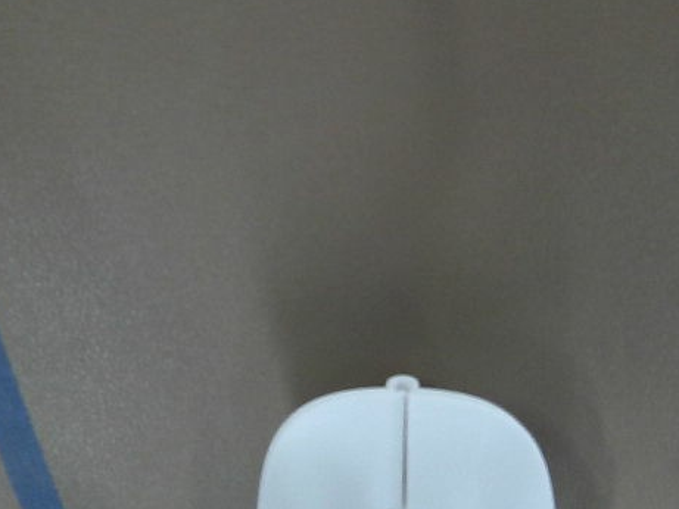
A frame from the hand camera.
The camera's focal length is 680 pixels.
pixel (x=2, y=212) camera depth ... 5 in
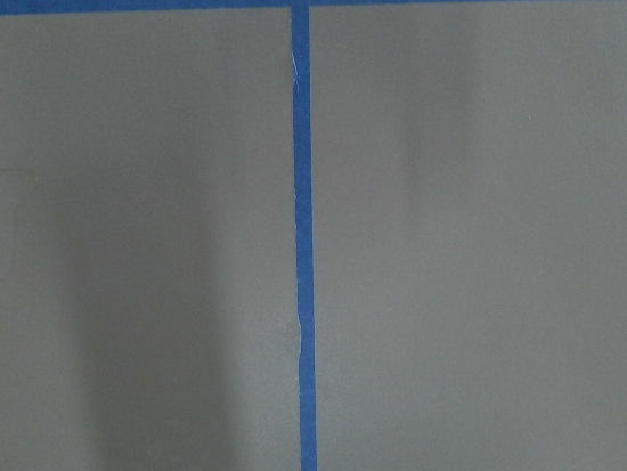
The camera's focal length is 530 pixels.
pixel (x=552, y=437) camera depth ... 13 in
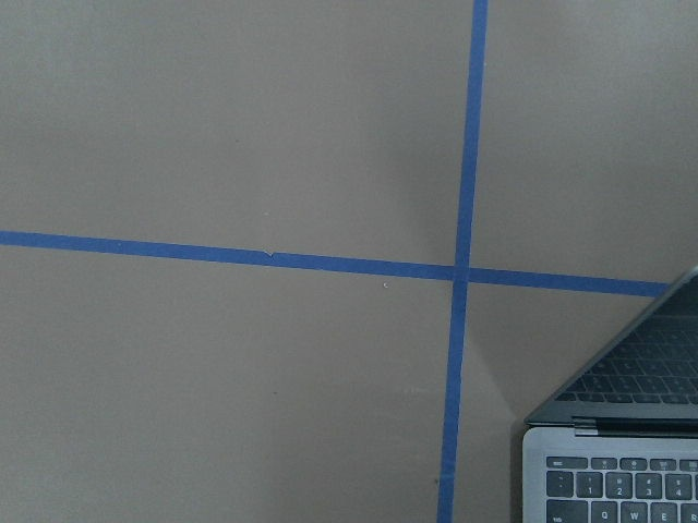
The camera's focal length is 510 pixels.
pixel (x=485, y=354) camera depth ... 14 in
